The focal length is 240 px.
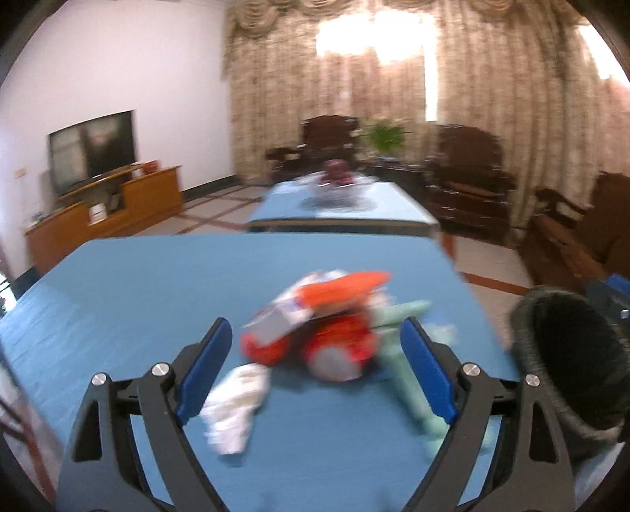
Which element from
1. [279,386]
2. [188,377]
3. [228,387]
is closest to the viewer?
[188,377]

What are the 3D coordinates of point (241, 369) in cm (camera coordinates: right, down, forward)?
(-7.6, 11.3, 21.9)

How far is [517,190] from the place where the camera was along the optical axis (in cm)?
191.6

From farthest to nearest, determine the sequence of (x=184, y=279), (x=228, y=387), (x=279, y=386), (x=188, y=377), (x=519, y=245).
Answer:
1. (x=519, y=245)
2. (x=184, y=279)
3. (x=279, y=386)
4. (x=228, y=387)
5. (x=188, y=377)

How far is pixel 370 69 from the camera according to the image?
84.86 inches

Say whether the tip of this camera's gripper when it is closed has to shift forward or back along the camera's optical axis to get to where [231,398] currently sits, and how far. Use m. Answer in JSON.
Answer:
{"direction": "forward", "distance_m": 0.058}

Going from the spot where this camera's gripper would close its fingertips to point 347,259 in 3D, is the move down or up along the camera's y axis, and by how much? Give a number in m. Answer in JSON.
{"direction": "up", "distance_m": 0.032}

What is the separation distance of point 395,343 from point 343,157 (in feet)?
8.203

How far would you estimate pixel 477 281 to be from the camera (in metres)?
1.221

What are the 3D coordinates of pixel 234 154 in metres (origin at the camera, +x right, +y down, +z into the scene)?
(-1.382, -1.721, 3.620)

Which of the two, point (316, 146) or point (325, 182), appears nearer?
point (325, 182)

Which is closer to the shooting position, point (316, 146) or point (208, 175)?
point (316, 146)

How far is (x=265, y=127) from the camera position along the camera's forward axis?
316.6 cm

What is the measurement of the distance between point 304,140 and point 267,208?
232.0cm

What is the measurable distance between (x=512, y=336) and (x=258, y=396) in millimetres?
337

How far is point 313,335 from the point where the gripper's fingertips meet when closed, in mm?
169

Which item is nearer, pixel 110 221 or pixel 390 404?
pixel 390 404

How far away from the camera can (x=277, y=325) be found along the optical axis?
22.6cm

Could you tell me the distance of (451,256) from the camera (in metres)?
1.498

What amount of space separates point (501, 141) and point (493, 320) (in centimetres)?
212.7

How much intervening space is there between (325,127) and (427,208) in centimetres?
157.0

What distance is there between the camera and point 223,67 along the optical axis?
2.870m

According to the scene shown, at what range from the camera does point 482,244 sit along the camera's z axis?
5.444ft

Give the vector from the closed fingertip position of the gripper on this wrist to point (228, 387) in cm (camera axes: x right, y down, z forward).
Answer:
(-8.5, 9.0, 6.9)

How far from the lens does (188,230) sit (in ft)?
6.742

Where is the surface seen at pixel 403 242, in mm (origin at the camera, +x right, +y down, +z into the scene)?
(206, -38, 560)

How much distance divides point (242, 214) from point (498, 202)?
2.399 m
